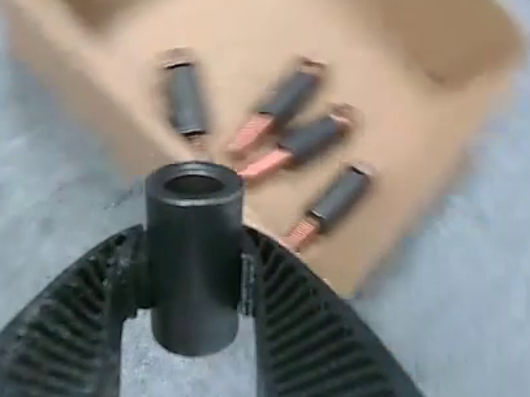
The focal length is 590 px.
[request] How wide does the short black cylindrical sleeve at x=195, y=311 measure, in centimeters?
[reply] roughly 2.1 cm
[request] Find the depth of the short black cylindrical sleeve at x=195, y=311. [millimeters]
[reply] roughly 127 mm
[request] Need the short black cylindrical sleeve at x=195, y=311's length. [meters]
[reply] roughly 0.043 m
